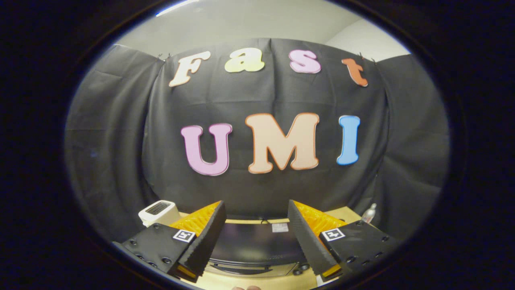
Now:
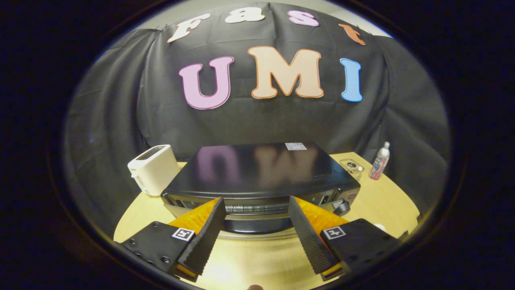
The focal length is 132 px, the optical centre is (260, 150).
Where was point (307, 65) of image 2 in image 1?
[303, 134]
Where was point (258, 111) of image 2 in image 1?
[255, 182]
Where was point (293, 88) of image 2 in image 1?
[288, 162]
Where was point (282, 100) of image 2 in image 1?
[277, 172]
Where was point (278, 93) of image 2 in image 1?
[273, 167]
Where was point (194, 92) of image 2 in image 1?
[196, 157]
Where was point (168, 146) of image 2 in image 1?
[173, 204]
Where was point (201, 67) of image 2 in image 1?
[202, 132]
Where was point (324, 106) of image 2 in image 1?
[318, 173]
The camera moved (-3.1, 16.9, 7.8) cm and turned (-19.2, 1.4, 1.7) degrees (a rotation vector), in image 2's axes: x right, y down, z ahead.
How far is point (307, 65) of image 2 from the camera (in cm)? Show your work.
Match in image 1: (303, 134)
Lens distortion: too large to triangulate
Estimated depth ≈ 47.4 cm
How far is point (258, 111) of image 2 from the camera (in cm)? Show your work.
Match in image 1: (255, 182)
Lens distortion: too large to triangulate
Estimated depth ≈ 58.9 cm
